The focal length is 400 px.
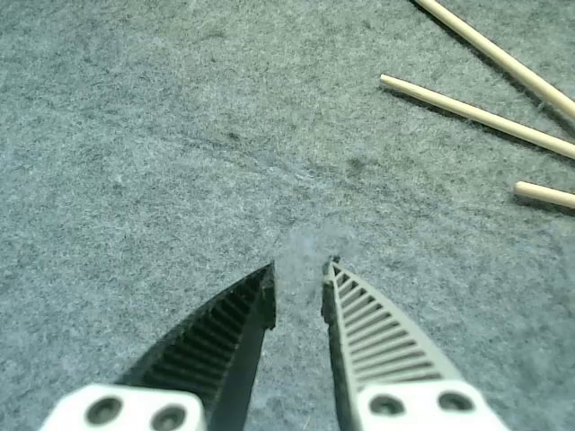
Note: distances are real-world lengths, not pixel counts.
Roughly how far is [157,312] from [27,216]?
0.084 m

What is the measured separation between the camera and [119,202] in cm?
19.6

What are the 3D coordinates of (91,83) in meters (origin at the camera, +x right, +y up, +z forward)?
(-0.106, 0.071, 0.221)

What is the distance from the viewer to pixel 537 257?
6.63 inches

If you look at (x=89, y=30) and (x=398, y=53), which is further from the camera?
(x=89, y=30)

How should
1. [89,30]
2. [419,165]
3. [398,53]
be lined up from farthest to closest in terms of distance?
[89,30] → [398,53] → [419,165]

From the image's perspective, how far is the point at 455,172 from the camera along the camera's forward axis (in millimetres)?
184

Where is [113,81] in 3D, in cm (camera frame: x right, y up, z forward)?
(-9.3, 7.2, 22.0)

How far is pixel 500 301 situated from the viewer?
164mm

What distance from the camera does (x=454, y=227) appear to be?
0.176 meters

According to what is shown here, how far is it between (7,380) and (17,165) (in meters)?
0.104

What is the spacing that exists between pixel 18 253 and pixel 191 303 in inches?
3.53

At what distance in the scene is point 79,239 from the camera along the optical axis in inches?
7.57

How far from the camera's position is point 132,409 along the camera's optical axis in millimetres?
72

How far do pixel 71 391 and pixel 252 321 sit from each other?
0.351ft

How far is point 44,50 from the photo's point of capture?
9.10 inches

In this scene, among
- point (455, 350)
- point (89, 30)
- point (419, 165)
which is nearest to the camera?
point (455, 350)

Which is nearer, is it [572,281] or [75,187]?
[572,281]

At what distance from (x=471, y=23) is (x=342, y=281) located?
16.4 cm

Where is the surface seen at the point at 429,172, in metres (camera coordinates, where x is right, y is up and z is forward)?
(0.065, 0.019, 0.185)

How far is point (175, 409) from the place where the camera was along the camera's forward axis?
0.074 m

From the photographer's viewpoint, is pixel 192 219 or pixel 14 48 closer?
pixel 192 219

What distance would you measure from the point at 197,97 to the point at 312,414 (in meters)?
0.159
